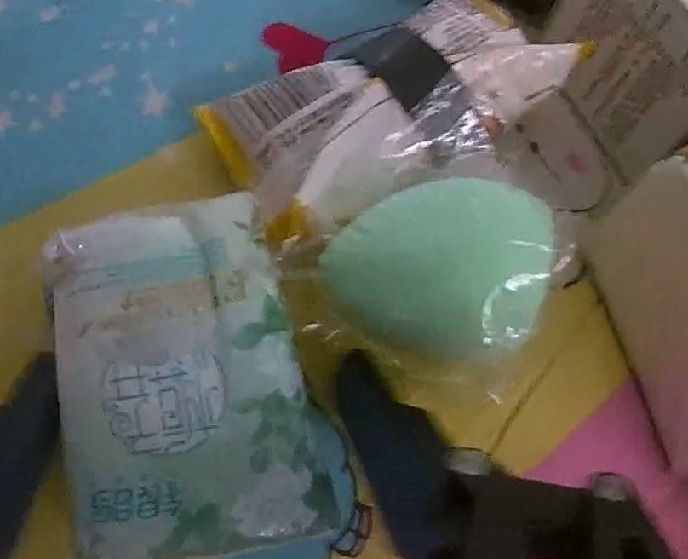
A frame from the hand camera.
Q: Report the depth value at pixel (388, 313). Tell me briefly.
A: Somewhere near 104 millimetres.
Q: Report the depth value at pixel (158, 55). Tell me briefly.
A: Somewhere near 145 millimetres.
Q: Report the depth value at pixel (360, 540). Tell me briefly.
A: Somewhere near 114 millimetres.
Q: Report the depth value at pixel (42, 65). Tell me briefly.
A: Somewhere near 137 millimetres.
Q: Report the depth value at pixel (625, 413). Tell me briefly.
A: Somewhere near 136 millimetres.
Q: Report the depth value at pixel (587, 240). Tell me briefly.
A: Somewhere near 150 millimetres.
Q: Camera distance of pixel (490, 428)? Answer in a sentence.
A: I'd say 128 millimetres.
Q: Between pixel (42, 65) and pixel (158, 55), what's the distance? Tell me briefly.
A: Roughly 40 millimetres in a straight line.
